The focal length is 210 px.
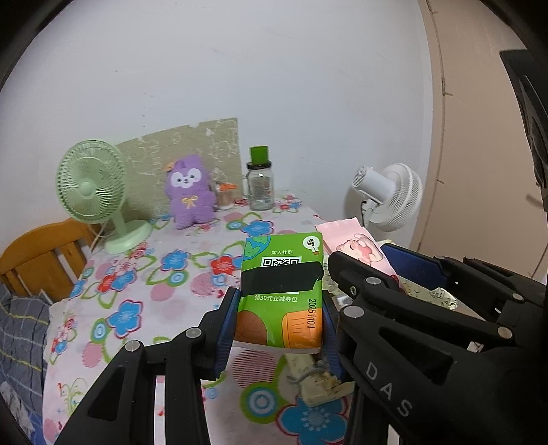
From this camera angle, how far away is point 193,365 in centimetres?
6.3

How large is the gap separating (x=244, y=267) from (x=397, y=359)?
10.1cm

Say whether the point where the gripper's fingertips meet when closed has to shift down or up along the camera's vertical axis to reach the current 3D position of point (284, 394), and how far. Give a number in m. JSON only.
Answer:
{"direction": "down", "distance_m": 0.152}

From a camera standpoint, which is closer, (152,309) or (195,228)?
(152,309)

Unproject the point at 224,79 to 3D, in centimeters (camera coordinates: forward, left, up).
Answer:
(50.7, 16.3, 50.1)

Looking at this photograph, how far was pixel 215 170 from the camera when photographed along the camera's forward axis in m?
0.657

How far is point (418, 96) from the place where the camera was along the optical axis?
72.9 cm

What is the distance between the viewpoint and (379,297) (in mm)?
72

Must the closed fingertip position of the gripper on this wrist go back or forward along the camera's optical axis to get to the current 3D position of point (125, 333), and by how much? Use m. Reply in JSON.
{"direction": "forward", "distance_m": 0.136}

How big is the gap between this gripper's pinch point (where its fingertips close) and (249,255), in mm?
30

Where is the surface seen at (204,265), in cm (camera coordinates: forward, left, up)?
(42.3, 15.1, -5.6)

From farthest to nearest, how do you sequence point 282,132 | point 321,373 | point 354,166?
point 354,166
point 282,132
point 321,373

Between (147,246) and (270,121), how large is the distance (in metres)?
0.551

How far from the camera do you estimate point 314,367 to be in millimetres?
146

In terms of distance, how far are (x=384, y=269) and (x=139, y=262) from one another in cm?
51.7

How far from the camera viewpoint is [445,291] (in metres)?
0.192

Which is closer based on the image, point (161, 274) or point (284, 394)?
point (284, 394)

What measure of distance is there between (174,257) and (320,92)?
72.3 centimetres

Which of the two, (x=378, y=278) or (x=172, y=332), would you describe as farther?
(x=172, y=332)

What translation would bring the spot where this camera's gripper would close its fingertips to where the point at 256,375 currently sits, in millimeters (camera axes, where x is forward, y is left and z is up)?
(98, 25, -139)

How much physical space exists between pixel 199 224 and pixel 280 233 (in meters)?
0.243

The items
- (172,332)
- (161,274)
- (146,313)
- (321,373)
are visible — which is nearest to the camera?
(321,373)

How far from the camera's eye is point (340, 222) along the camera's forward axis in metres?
0.154

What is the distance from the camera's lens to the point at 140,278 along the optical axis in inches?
15.37

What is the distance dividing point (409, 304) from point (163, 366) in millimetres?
96

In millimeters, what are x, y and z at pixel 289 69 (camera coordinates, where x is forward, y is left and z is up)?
(546, -45, 580)

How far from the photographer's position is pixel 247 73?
51.7 centimetres
